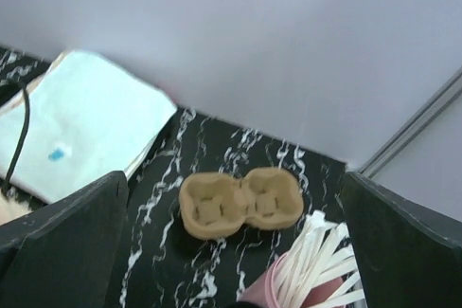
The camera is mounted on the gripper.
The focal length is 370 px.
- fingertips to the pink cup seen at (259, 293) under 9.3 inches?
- No.
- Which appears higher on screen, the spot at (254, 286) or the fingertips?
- The fingertips.
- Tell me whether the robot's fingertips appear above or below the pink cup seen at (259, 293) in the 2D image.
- Above.
